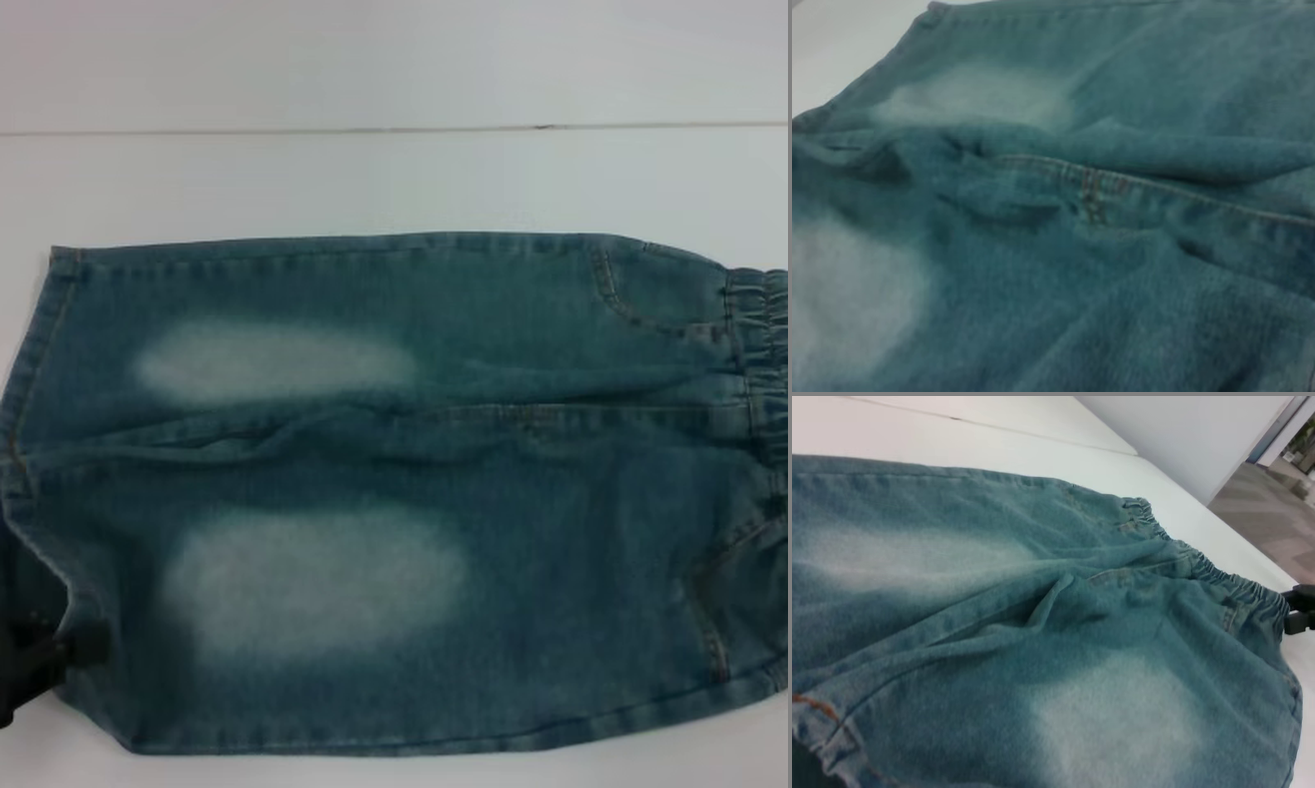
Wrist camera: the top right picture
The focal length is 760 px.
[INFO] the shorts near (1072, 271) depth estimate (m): 0.316
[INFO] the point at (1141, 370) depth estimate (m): 0.266
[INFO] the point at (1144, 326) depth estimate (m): 0.277
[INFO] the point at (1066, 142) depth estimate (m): 0.356
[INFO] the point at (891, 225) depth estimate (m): 0.404
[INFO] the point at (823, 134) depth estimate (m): 0.502
